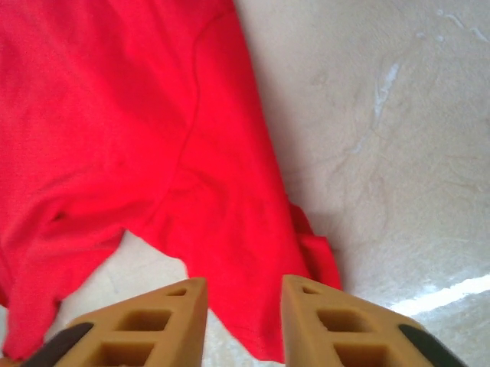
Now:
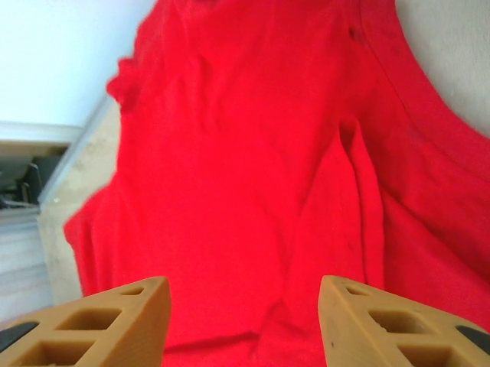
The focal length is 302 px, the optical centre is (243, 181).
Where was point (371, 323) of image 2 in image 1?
on the gripper
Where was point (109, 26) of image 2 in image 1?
out of view
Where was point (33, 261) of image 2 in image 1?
out of view
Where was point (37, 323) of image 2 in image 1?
on the gripper
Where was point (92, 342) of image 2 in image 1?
on the gripper
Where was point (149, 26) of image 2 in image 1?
out of view
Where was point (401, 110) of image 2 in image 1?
out of view
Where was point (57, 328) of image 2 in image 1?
on the gripper
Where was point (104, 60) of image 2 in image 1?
out of view
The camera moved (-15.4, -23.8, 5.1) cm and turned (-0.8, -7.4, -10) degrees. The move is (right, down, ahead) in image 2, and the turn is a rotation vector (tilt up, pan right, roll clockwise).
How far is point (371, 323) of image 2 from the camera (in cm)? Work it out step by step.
In image 1: it moves with the camera, so can't triangulate
Estimated depth ≈ 6.5 cm
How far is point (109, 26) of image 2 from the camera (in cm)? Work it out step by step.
In image 1: out of view, so can't triangulate
Estimated depth ≈ 43.2 cm
